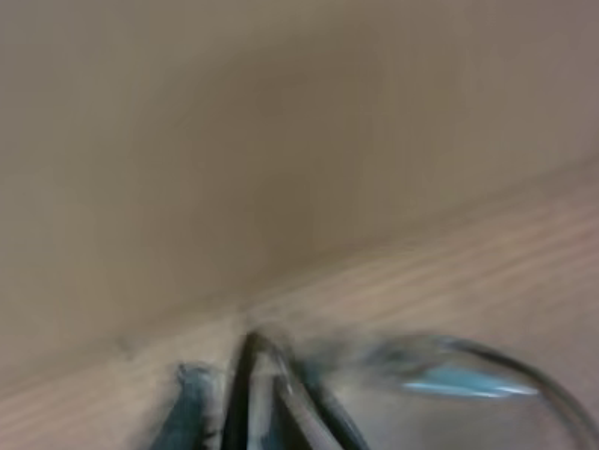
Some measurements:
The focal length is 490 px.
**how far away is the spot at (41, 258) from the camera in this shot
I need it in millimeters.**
229

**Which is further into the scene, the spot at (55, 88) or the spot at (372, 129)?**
spot at (372, 129)

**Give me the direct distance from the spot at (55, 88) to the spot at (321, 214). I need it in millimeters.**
161

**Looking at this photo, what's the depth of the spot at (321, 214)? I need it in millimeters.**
286

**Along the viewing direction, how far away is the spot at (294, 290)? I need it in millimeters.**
317

